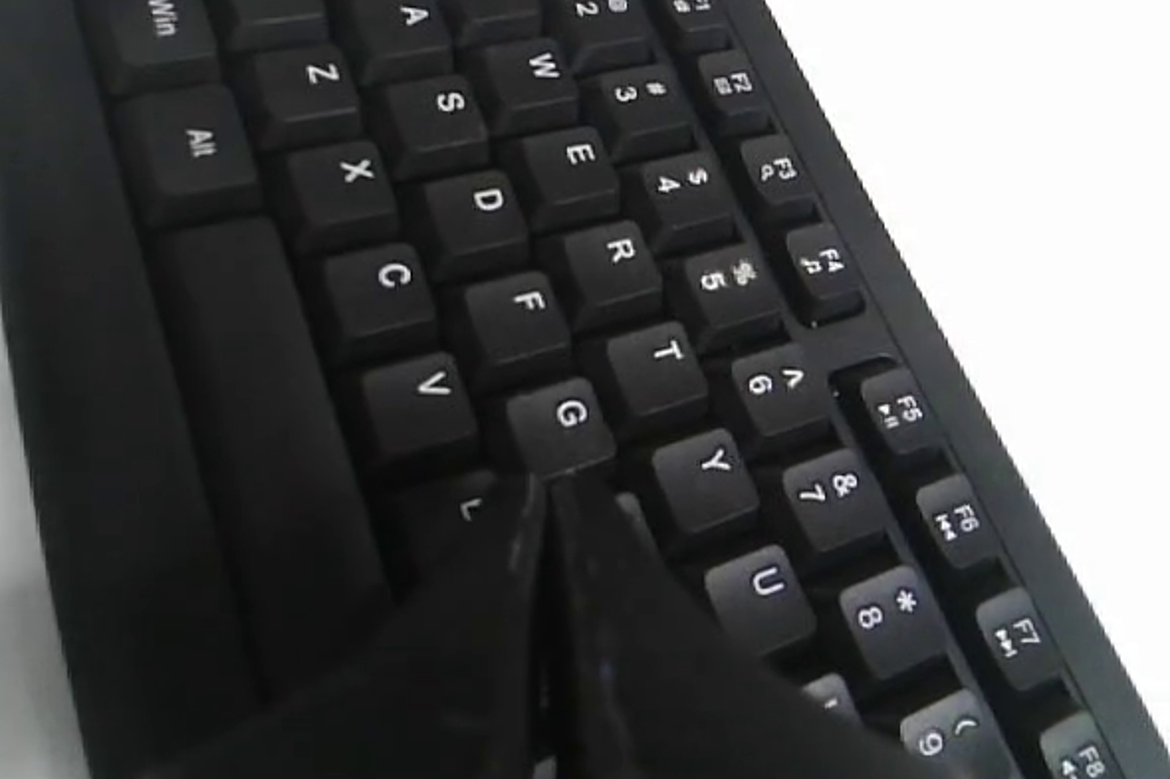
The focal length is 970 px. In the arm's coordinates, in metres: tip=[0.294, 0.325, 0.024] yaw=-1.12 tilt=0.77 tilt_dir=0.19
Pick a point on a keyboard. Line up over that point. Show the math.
Keyboard: at (401, 197)
Where the gripper would land: (514, 609)
Gap right in the image ≈ -0.019 m
Gap up in the image ≈ 0.064 m
Image right, in the arm's axes = (cos(yaw), sin(yaw)) = (cos(-1.12), sin(-1.12)) = (0.436, -0.900)
Image up, in the arm's axes = (-sin(yaw), cos(yaw)) = (0.900, 0.436)
Move = gap right * image right + gap up * image up = -0.019 * (0.436, -0.900) + 0.064 * (0.900, 0.436) = (0.049, 0.045) m
New position = tip + move = (0.294, 0.325) + (0.049, 0.045) = (0.343, 0.370) m
Length of the move = sqrt(0.049^2 + 0.045^2) = 0.067 m
Lined up before moving (within 0.02 m)? 0.067 >= 0.02, so no
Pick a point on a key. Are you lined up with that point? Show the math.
Key: at (189, 161)
Where the gripper would land: (514, 609)
Gap right in the image ≈ -0.051 m
Gap up in the image ≈ 0.064 m
Image right, in the arm's axes = (cos(yaw), sin(yaw)) = (cos(-1.12), sin(-1.12)) = (0.436, -0.900)
Image up, in the arm's axes = (-sin(yaw), cos(yaw)) = (0.900, 0.436)
Move = gap right * image right + gap up * image up = -0.051 * (0.436, -0.900) + 0.064 * (0.900, 0.436) = (0.035, 0.074) m
New position = tip + move = (0.294, 0.325) + (0.035, 0.074) = (0.329, 0.399) m
Length of the move = sqrt(0.035^2 + 0.074^2) = 0.082 m
Lined up (within 0.02 m)? 0.082 >= 0.02, so no
